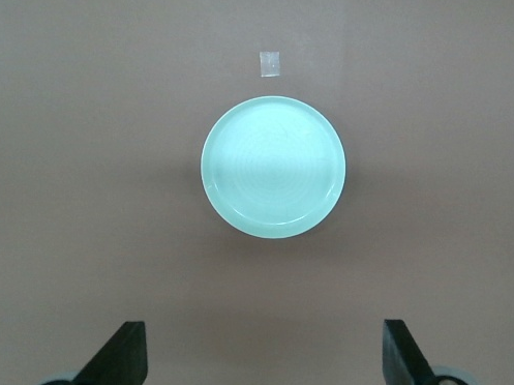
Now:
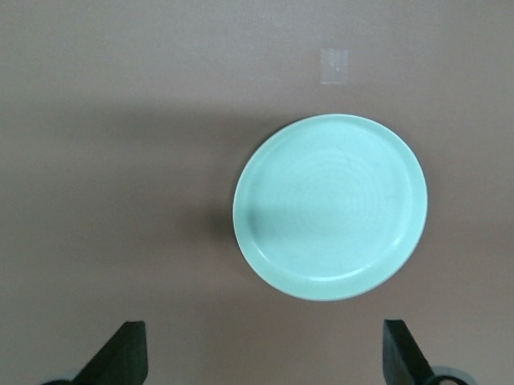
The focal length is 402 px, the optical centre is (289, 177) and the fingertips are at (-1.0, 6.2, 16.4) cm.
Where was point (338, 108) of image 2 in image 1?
[275, 92]
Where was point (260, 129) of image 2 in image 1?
[220, 111]
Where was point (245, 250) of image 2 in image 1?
[213, 200]
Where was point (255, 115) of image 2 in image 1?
[217, 100]
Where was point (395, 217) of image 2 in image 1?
[325, 174]
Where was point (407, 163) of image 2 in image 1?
[329, 132]
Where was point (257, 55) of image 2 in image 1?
[215, 58]
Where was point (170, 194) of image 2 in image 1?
[157, 159]
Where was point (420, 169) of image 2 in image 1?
[337, 136]
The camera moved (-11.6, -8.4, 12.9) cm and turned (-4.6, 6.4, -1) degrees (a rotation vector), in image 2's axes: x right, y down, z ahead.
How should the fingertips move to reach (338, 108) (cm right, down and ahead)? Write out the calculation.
Same point in image 1: (275, 92)
Lens distortion: small
Without the rotation = (275, 92) rotated by (4.6, -6.4, 1) degrees = (231, 56)
Disparity in x = 231 - 338 = -107 px
Pixels from centre = 231 - 289 = -58 px
Depth = (focal length * move right - pixels from centre * move ahead) / disparity = (402 * (-11.6) - (-58) * 12.9) / (-107) = (-4663.2 - (-748.2)) / (-107) = -3915 / (-107) = 36.6 cm
Right of the camera = (x - centre x) * depth / focal length = (338 - 289) * 36.6 / 402 = 4.5 cm
Down from the camera = (y - centre y) * depth / focal length = (108 - 177) * 36.6 / 402 = -6.3 cm
From the fingertips = (right, down, depth) - fingertips = (4.5, -6.3, 36.6) - (-1.0, 6.2, 16.4) = (5.5, -12.5, 20.2) cm
Between the fingers? no
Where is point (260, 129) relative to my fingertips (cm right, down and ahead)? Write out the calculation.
Same point in image 1: (220, 111)
Lens distortion: small
Without the rotation = (220, 111) rotated by (4.6, -6.4, 1) degrees = (173, 73)
Disparity in x = 173 - 260 = -87 px
Pixels from centre = 173 - 289 = -116 px
Depth = (focal length * move right - pixels from centre * move ahead) / disparity = (402 * (-11.6) - (-116) * 12.9) / (-87) = (-4663.2 - (-1496.4)) / (-87) = -3166.8 / (-87) = 36.4 cm
Right of the camera = (x - centre x) * depth / focal length = (260 - 289) * 36.4 / 402 = -2.6 cm
Down from the camera = (y - centre y) * depth / focal length = (129 - 177) * 36.4 / 402 = -4.3 cm
From the fingertips = (right, down, depth) - fingertips = (-2.6, -4.3, 36.4) - (-1.0, 6.2, 16.4) = (-1.6, -10.5, 20.0) cm
Between the fingers? no
